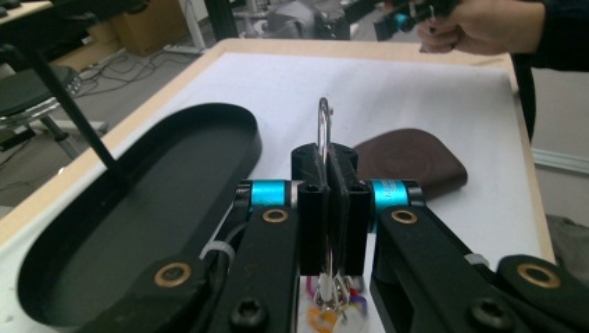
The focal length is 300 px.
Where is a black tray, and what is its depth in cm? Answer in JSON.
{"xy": [121, 228], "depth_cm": 32.0}
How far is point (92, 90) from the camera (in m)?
2.052
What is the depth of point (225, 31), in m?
1.344
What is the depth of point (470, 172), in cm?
31.4
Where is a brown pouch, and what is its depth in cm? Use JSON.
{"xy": [406, 154], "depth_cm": 30.3}
